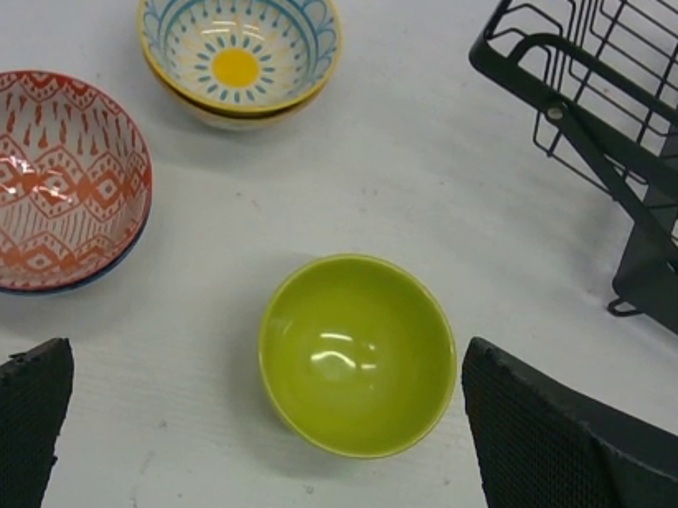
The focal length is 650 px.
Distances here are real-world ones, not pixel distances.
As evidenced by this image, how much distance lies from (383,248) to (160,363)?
6.60 inches

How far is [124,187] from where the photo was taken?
35.9 cm

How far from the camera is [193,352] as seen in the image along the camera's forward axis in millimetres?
381

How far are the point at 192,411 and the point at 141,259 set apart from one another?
99 millimetres

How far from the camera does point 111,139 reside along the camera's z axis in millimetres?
355

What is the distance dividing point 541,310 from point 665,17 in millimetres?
336

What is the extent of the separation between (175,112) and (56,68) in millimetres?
84

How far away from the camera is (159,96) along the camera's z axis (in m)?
0.436

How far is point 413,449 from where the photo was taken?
39.9 cm

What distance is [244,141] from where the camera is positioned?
1.451 feet

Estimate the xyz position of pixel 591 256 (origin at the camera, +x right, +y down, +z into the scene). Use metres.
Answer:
(0.187, 0.002, 0.491)

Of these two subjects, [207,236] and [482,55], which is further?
[207,236]

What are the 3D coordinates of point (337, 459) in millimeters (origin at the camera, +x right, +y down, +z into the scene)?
(-1, 124, 383)

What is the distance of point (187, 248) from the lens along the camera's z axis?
15.89 inches

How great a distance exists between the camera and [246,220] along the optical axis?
1.384 feet

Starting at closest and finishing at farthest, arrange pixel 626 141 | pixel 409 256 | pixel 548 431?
1. pixel 548 431
2. pixel 626 141
3. pixel 409 256

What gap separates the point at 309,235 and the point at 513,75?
0.160m

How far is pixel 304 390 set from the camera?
37.4 centimetres

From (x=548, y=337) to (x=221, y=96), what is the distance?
27.7cm

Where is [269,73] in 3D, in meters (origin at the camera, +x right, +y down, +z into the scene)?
(-0.047, -0.121, 0.436)

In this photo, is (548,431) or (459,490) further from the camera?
(459,490)

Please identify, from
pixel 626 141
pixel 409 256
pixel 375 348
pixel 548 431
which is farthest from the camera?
pixel 409 256
